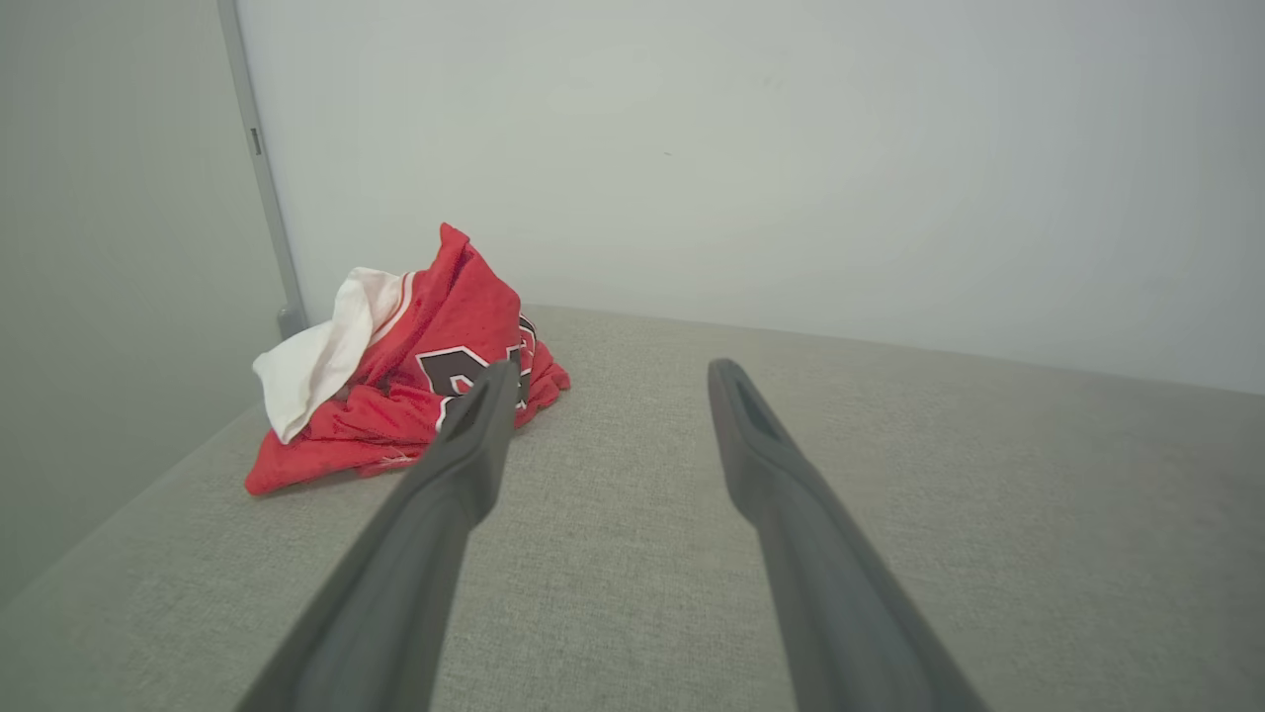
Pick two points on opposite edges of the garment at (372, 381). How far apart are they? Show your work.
Actual span ~ 18.0 cm
Edge pixels: (265, 437), (519, 306)
Span in pixels = sqrt((519 - 265)**2 + (437 - 306)**2) = 286 px
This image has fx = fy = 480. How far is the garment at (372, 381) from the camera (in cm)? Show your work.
Depth = focal length * actual span / span in pixels = 480 * 18.0 / 286 = 30.2 cm
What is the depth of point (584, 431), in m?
0.331
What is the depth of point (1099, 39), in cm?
49.0
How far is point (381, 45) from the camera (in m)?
0.614
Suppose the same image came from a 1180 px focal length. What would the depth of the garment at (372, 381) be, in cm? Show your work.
Depth = focal length * actual span / span in pixels = 1180 * 18.0 / 286 = 74.3 cm
